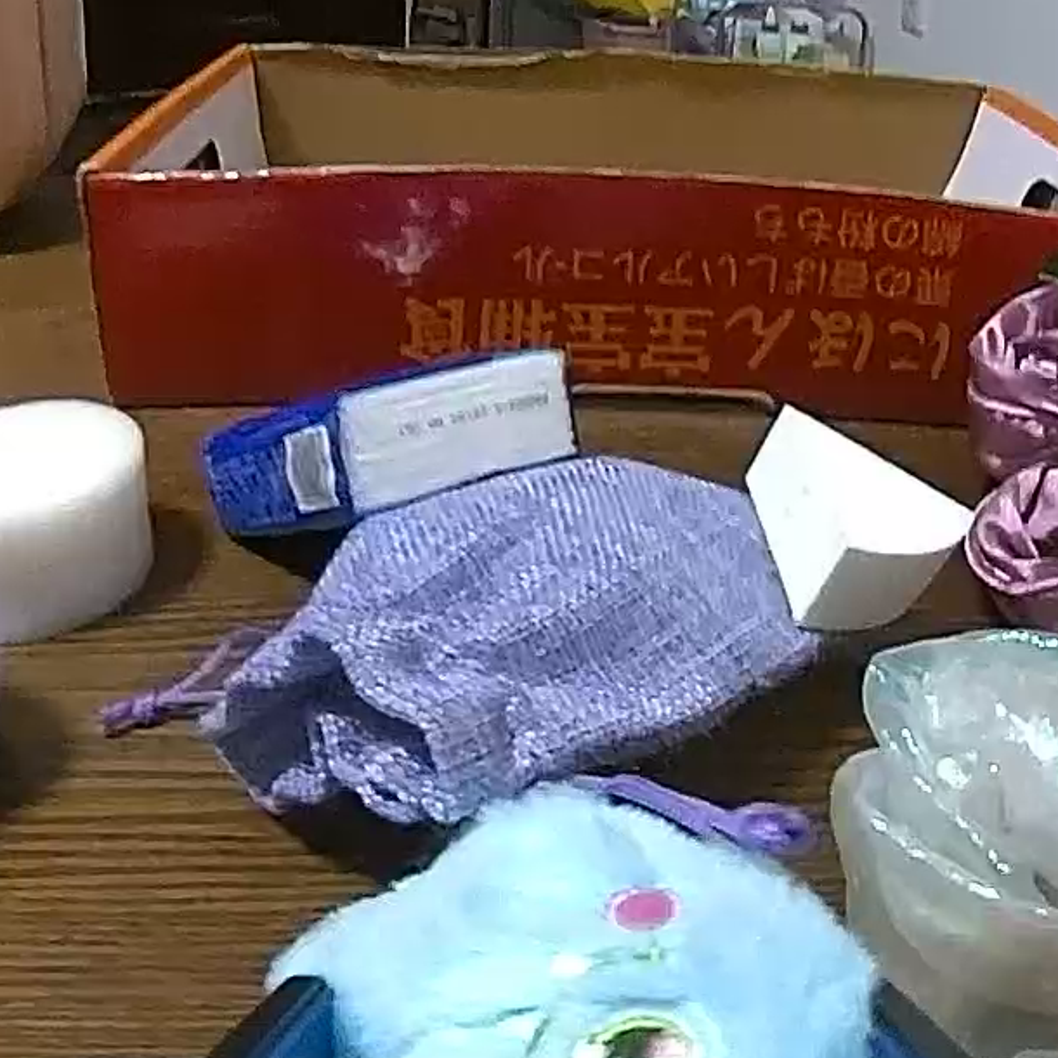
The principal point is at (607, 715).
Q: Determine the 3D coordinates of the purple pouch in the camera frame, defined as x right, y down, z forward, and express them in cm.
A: -1.2, -1.0, 20.0
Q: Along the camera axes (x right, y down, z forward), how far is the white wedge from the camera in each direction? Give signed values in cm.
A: 4.5, -2.6, 22.9
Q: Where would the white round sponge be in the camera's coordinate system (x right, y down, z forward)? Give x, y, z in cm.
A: -11.7, -3.6, 24.4
